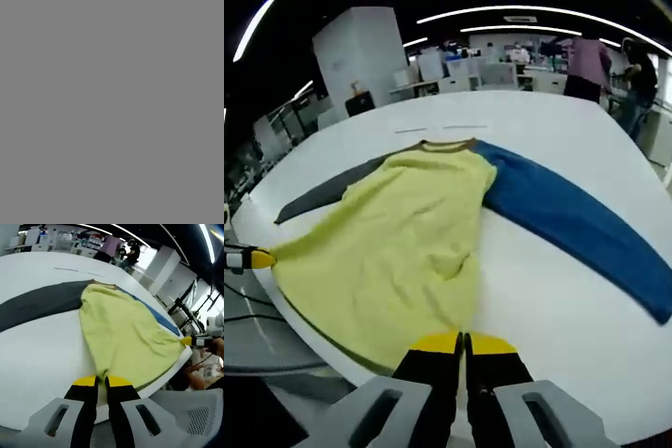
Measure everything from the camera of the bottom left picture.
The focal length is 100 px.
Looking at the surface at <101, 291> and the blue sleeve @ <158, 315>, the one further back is the blue sleeve @ <158, 315>.
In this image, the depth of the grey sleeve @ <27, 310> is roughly 157 mm.
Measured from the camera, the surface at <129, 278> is 767 mm away.
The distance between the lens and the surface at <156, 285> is 3649 mm.
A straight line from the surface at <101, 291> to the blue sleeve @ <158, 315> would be 324 mm long.
